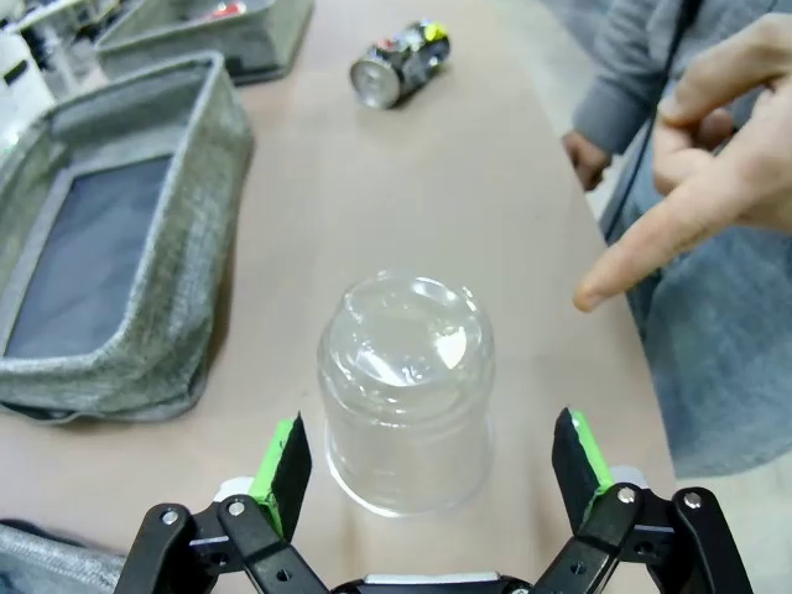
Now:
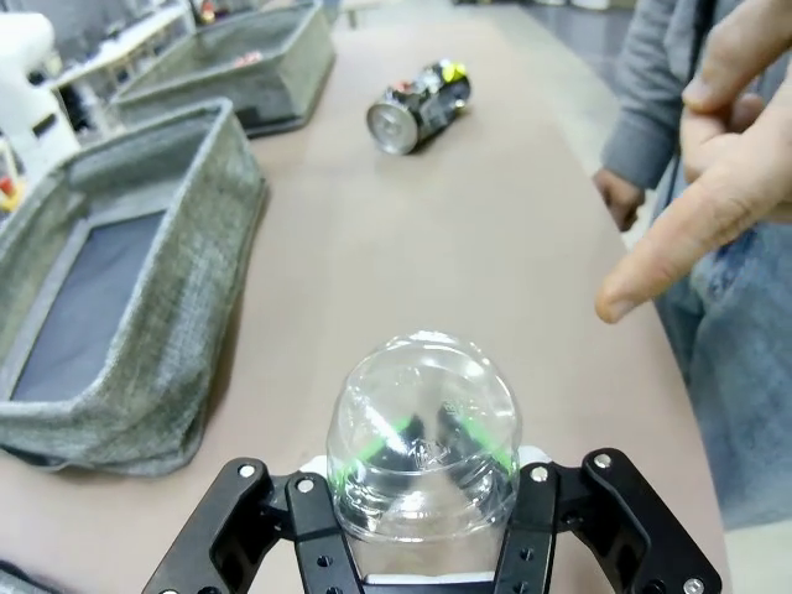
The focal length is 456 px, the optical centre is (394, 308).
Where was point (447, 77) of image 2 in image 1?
[429, 36]
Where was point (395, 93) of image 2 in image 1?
[379, 50]
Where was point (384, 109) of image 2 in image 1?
[368, 66]
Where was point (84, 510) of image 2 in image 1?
[92, 458]
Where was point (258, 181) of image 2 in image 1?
[245, 131]
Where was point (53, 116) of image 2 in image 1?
[25, 63]
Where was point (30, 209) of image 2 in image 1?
[15, 162]
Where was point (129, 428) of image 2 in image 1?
[141, 376]
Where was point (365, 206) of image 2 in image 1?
[350, 158]
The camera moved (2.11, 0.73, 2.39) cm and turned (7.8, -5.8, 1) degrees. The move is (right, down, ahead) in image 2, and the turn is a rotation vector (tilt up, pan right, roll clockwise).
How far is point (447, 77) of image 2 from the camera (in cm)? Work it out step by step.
Match in image 1: (429, 36)
Lens distortion: too large to triangulate
Depth ≈ 39.2 cm
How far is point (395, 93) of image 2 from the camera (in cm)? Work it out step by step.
Match in image 1: (379, 50)
Lens distortion: too large to triangulate
Depth ≈ 36.5 cm
